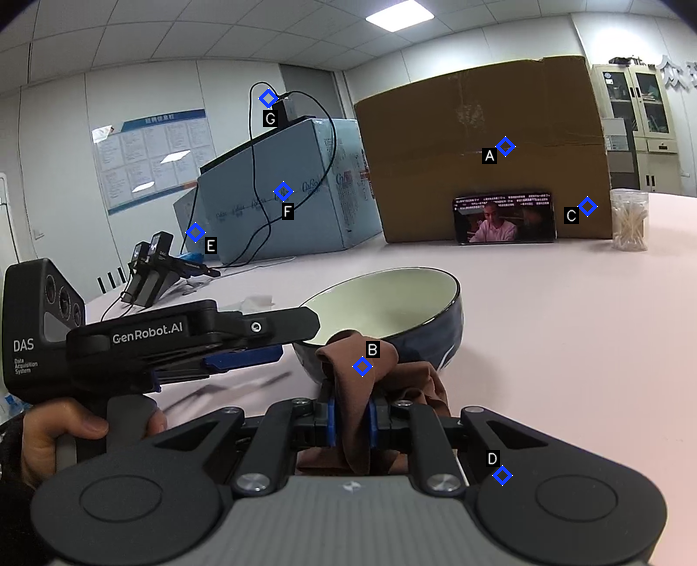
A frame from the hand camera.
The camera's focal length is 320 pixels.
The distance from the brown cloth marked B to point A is eighteen inches.
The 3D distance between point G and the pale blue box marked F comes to one hundred thirty-three inches.
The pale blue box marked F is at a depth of twenty-six inches.
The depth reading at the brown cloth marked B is five inches.
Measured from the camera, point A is sixteen inches away.
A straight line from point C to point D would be nineteen inches long.
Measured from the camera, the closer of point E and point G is point E.
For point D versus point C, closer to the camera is point D.
